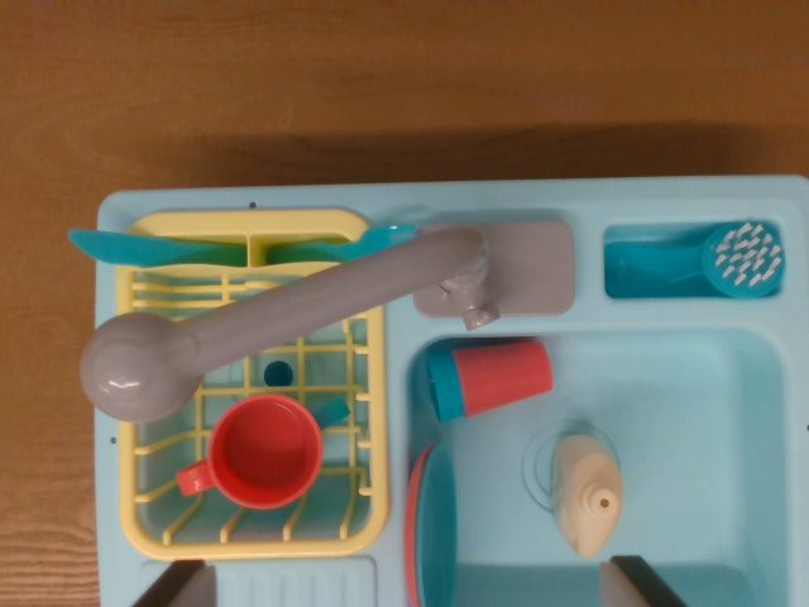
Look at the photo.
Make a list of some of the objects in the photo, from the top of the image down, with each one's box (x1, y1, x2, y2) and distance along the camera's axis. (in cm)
blue toy sink: [96, 177, 809, 607]; 47.2 cm
yellow dish rack: [116, 210, 389, 560]; 44.2 cm
blue scrub brush: [604, 221, 785, 298]; 40.3 cm
gray toy faucet: [81, 228, 499, 422]; 21.9 cm
teal toy knife: [68, 229, 246, 267]; 39.0 cm
red toy cup: [427, 341, 554, 421]; 43.5 cm
red toy cup: [177, 393, 324, 508]; 43.8 cm
beige toy bottle: [552, 435, 623, 558]; 38.9 cm

